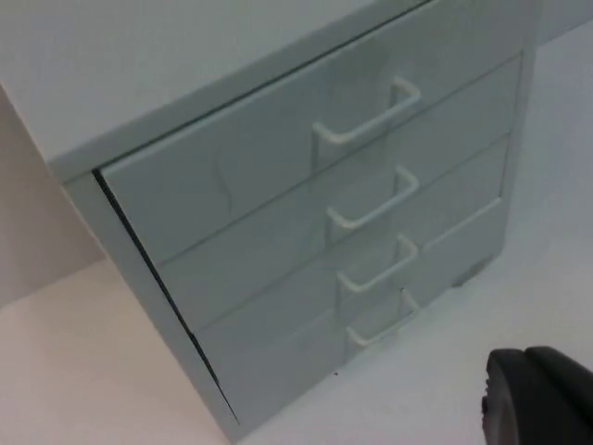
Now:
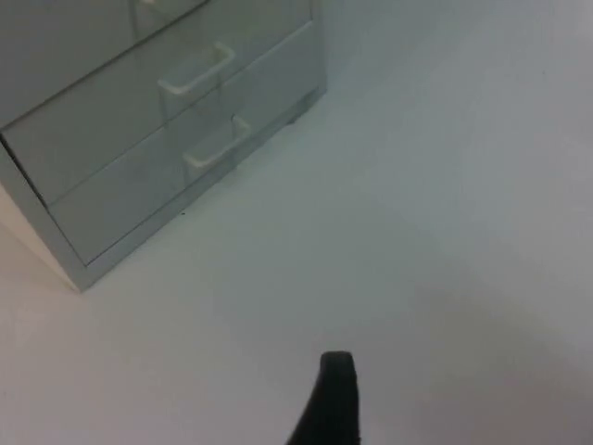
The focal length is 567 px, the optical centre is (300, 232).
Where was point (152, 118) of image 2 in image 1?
[325, 302]
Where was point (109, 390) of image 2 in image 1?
out of view
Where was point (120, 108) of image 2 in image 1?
[298, 300]
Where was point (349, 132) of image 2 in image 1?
[523, 311]
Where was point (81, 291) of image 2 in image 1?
[230, 441]
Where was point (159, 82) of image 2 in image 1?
[338, 274]
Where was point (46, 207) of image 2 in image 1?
[215, 383]
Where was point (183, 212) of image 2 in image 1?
[336, 373]
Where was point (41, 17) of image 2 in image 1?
[244, 244]
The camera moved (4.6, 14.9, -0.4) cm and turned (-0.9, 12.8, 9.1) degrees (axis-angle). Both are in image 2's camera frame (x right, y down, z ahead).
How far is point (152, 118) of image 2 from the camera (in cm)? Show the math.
Match in image 1: (325, 302)
Lens distortion: small
Without the rotation = (325, 302) rotated by (0.9, -12.8, -9.1) degrees = (208, 299)
Disparity in y = 299 - 118 = 181 px
Pixels from centre = 299 - 232 = 67 px
Depth = (focal length * move down - pixels from centre * move ahead) / disparity = (567 * 14.9 - 67 * (-0.4)) / 181 = (8448.3 - (-26.8)) / 181 = 8475.1 / 181 = 46.8 cm
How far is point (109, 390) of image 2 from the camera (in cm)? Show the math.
Match in image 1: out of view, so can't triangulate
Estimated depth ~ 43.9 cm
